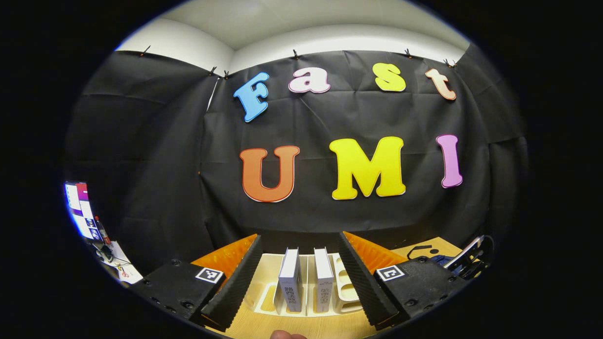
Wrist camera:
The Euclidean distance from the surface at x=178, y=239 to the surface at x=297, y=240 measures 60.7 centimetres.
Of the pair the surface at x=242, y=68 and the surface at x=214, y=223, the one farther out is the surface at x=242, y=68.
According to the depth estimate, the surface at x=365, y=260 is 9.1 centimetres from the camera.
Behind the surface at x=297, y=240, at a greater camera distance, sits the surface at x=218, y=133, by 9.9 centimetres.
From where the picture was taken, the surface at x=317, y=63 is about 71.2 centimetres away.
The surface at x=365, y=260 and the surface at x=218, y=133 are 86.5 centimetres apart.
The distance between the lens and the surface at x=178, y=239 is 51.1 centimetres.
